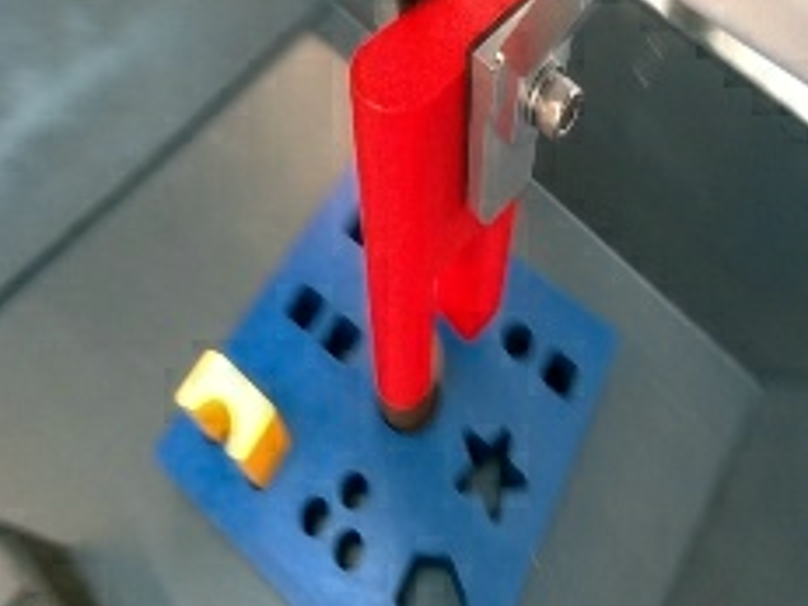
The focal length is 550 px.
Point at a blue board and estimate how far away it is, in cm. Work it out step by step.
Location: (414, 551)
Opposite edges: (235, 330), (540, 540)
Apparent span = √((540 − 235)² + (540 − 330)²) = 370 px
Real span ≈ 22.9 cm
Distance from the camera = focal length × real span ÷ apparent span = 550 × 22.9 ÷ 370 = 34.0 cm
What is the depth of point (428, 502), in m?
0.342
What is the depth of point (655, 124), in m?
0.406
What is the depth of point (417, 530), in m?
0.335
